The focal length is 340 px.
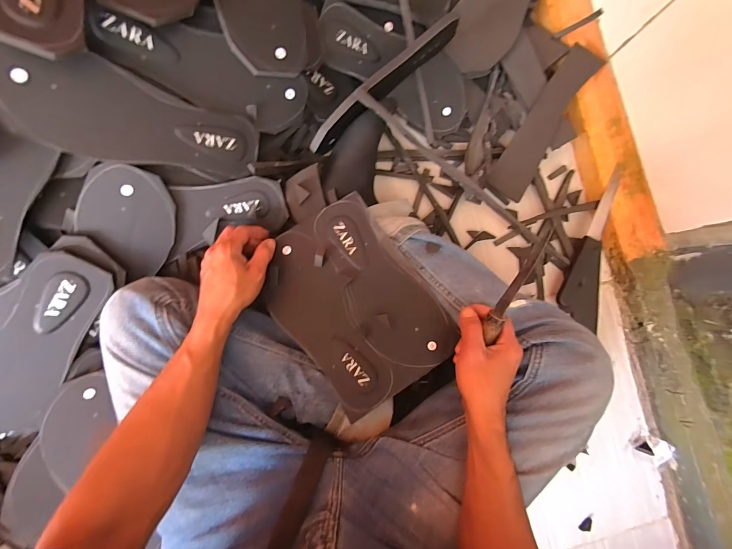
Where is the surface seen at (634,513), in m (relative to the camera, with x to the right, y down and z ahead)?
(0.436, 0.389, 0.546)

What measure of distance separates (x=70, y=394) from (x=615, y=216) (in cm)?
82.4

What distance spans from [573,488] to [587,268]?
35.6 cm

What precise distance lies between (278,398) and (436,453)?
20.5 cm

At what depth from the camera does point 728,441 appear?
0.509 m

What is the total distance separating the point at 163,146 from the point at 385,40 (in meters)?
0.337

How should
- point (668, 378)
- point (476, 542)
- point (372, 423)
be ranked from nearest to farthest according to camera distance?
point (476, 542), point (372, 423), point (668, 378)

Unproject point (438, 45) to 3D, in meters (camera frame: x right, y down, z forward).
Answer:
(0.100, -0.314, 0.461)

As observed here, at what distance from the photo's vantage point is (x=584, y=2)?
56.9 cm

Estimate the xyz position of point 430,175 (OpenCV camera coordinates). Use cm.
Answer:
(10.7, -16.5, 55.9)

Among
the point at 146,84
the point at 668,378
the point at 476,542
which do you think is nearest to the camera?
the point at 476,542

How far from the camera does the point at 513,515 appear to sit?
32.5cm

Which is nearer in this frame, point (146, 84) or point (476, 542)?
point (476, 542)

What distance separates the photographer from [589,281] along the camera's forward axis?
56.1 cm

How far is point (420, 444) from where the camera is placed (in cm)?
40.3

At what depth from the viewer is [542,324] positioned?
1.351ft

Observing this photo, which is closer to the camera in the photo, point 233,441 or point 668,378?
point 233,441

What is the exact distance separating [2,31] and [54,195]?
170 millimetres

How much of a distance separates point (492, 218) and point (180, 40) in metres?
0.491

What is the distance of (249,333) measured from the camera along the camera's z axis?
425mm

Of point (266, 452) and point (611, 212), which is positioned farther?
point (611, 212)

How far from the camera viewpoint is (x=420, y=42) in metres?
0.430

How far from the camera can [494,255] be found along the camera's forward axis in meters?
0.559
